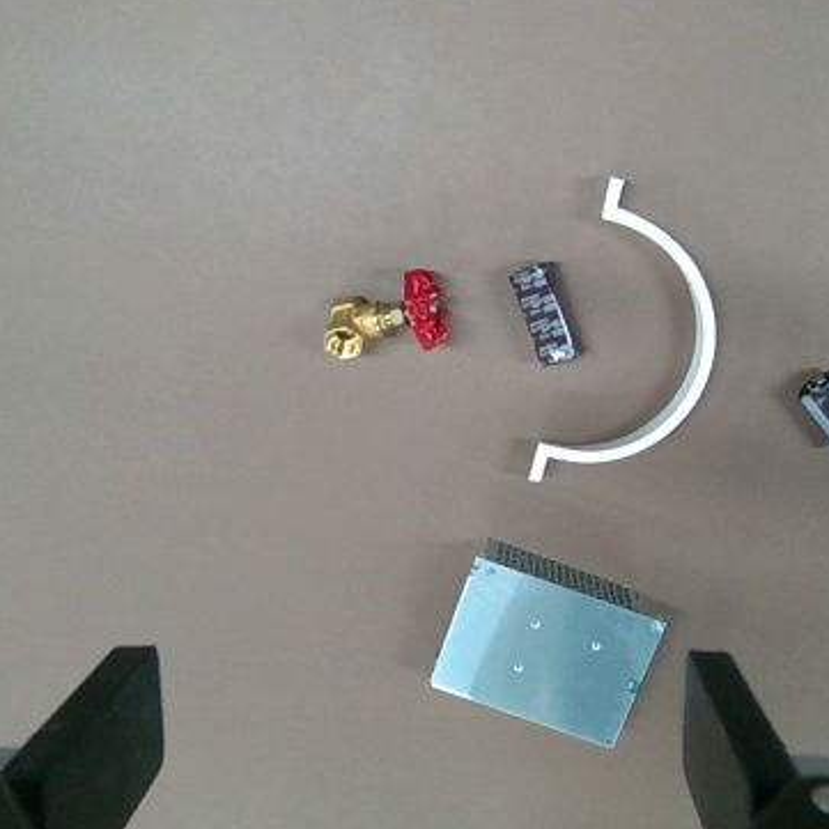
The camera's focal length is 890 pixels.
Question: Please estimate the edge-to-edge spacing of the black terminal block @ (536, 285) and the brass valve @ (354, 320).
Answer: 2.7 inches

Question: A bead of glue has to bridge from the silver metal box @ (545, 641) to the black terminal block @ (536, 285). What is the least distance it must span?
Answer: 4.9 inches

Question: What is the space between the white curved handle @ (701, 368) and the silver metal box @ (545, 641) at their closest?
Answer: 2.2 inches

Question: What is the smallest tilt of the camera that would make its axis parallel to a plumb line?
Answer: 15°

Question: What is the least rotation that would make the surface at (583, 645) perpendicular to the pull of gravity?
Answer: 1°

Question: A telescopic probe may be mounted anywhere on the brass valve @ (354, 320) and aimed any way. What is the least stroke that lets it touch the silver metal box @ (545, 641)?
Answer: 5.9 inches

